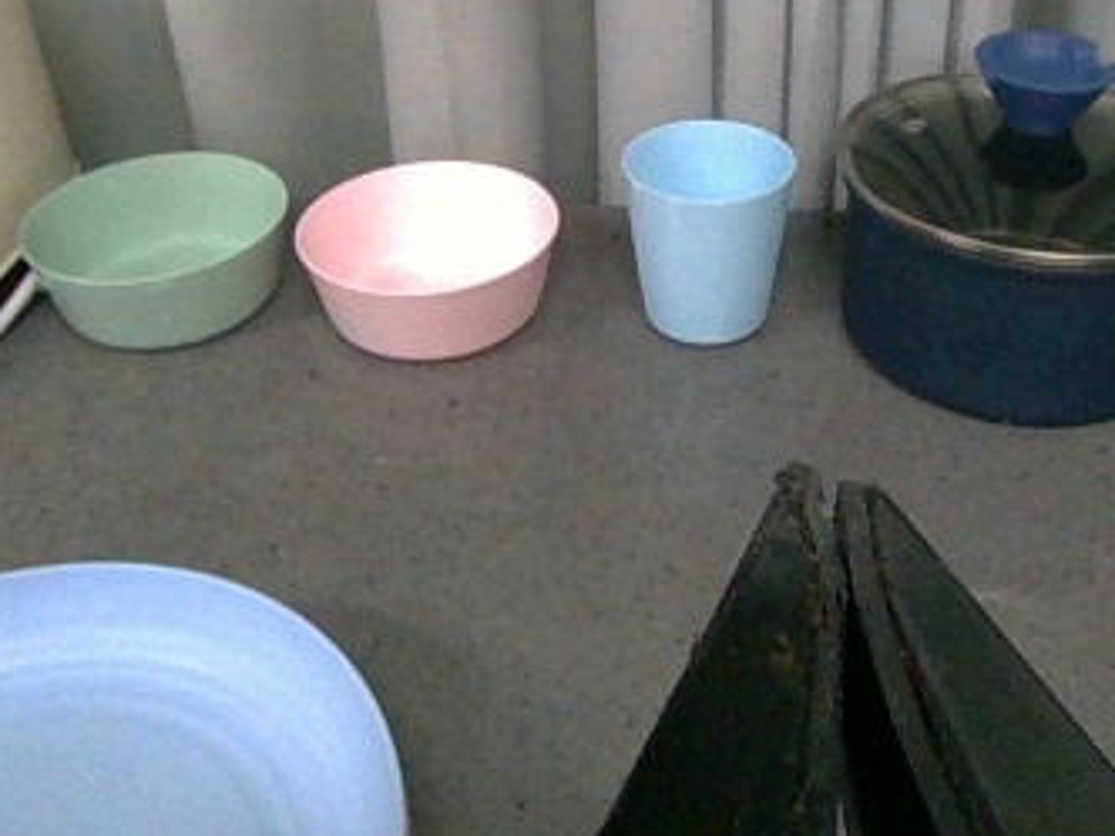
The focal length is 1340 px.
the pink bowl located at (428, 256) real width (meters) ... 0.111
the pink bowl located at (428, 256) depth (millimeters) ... 652
